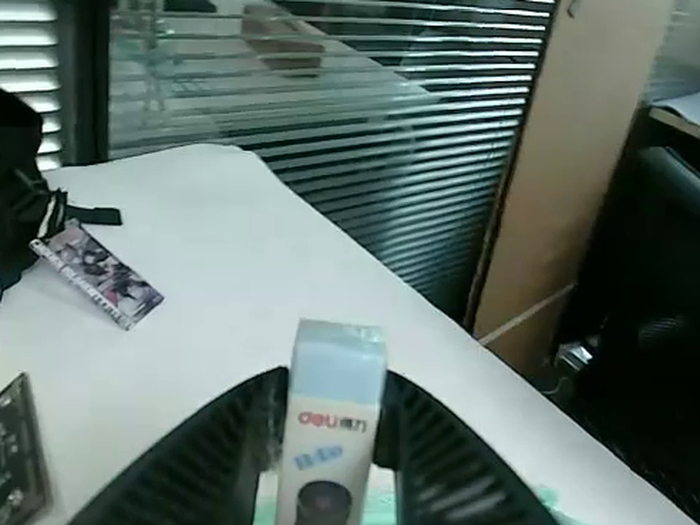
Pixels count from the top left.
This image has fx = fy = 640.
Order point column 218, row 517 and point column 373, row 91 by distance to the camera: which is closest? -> Comparing how far point column 218, row 517 and point column 373, row 91 are from the camera, the nearer is point column 218, row 517.
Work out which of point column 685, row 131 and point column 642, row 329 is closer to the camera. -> In the depth comparison of point column 685, row 131 and point column 642, row 329, the closer one is point column 642, row 329.
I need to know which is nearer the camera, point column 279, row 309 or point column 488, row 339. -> Comparing point column 279, row 309 with point column 488, row 339, the nearer to the camera is point column 279, row 309.
